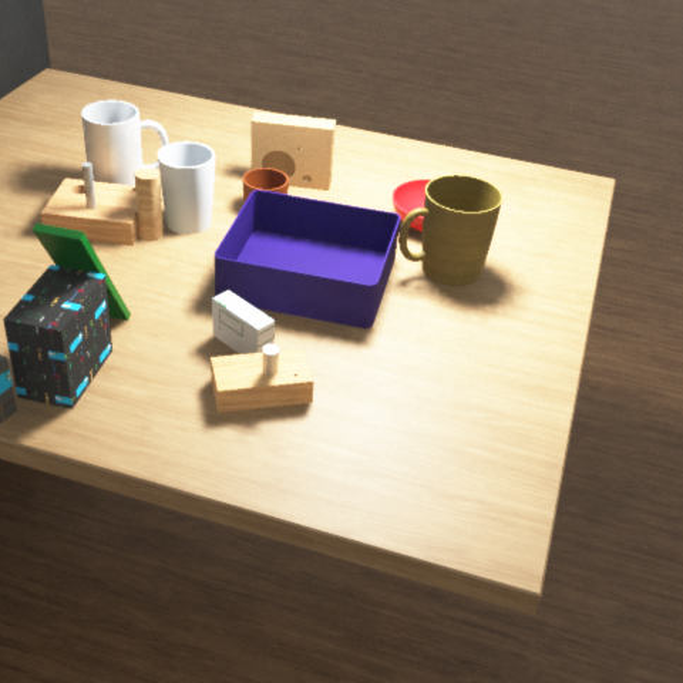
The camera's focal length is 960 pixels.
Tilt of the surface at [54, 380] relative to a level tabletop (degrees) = 90
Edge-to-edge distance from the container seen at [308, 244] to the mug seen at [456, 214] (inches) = 0.2
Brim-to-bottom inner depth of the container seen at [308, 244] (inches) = 2.3
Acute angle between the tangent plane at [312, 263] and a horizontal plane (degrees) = 0
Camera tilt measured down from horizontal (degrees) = 38
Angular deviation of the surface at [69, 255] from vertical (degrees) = 29
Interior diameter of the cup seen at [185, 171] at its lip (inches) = 2.6
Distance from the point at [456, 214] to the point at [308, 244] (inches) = 8.3
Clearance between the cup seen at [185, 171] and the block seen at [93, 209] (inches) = 0.9
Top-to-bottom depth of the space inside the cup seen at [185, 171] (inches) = 3.7
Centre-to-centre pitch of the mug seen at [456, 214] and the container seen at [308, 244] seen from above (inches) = 7.1
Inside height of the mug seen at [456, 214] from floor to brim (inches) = 3.9
